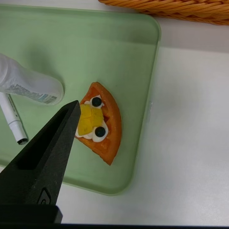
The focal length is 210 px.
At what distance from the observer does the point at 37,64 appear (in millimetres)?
365

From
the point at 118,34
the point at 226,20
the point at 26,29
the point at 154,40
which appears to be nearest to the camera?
the point at 226,20

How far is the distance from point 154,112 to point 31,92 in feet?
0.547

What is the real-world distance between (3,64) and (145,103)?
0.584 ft

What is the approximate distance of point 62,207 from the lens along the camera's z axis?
1.045 feet

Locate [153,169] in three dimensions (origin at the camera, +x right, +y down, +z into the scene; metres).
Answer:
(0.054, 0.078, 0.285)

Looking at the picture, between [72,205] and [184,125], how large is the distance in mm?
202

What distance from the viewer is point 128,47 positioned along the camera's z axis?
1.052 feet

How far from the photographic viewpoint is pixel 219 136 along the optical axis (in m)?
0.264

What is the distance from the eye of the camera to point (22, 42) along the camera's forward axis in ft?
1.248

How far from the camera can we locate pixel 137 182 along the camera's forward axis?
0.950 feet

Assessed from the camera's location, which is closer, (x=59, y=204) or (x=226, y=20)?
(x=226, y=20)

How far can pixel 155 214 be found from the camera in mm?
276

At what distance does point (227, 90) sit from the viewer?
269 mm

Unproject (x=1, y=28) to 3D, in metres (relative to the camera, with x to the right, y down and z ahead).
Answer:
(-0.202, -0.155, 0.399)

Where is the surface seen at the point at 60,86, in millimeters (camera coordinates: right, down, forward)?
(-81, -44, 333)

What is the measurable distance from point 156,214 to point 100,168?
10.2cm

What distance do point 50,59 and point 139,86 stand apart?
160mm

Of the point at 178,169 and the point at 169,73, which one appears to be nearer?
the point at 178,169

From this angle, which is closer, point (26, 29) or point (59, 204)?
point (59, 204)

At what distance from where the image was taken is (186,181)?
269mm

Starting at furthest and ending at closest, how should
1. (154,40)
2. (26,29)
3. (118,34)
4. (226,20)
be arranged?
(26,29)
(118,34)
(154,40)
(226,20)

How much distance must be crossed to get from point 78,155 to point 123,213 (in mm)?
106
